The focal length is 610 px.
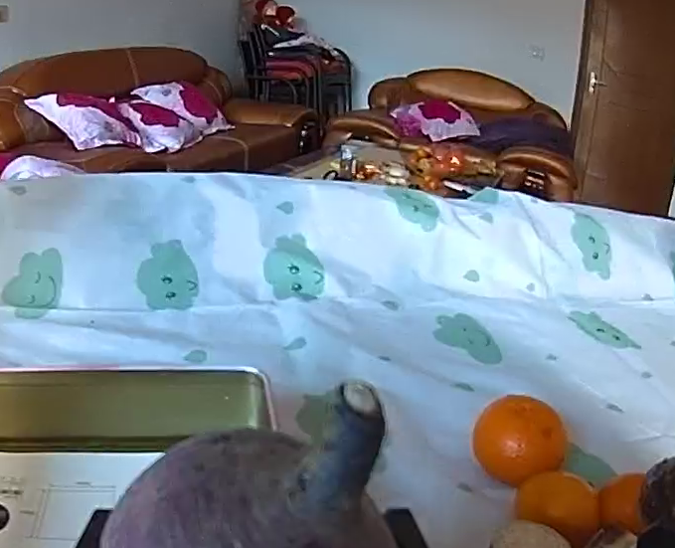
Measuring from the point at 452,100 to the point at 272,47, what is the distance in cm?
129.9

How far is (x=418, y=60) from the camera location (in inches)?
171.27

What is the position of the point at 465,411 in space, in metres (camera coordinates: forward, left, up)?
(0.321, -0.071, -0.073)

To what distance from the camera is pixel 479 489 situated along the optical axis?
26.1 centimetres

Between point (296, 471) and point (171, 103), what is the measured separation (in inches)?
123.19

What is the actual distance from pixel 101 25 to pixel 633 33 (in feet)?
11.765

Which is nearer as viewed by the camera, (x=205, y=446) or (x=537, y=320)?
(x=205, y=446)

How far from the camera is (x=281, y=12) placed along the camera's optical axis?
13.766 ft

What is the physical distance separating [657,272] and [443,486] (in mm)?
399

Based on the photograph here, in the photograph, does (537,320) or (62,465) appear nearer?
(62,465)

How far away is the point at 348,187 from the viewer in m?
0.500

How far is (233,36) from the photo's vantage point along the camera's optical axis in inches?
172.32

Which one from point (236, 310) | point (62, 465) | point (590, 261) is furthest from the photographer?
point (590, 261)

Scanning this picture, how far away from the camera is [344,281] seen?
452 mm

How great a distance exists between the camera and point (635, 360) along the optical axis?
1.335ft

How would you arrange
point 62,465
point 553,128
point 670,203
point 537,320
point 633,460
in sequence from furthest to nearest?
point 670,203
point 553,128
point 537,320
point 633,460
point 62,465

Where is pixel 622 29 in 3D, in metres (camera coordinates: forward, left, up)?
(3.884, -2.125, 1.850)

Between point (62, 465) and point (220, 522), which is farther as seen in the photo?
point (62, 465)

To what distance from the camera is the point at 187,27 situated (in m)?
3.836

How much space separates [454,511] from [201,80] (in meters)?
3.699

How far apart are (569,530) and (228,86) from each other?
399.4 centimetres

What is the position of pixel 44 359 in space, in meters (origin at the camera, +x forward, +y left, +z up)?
(0.317, 0.167, -0.046)

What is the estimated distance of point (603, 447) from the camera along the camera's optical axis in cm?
30.6
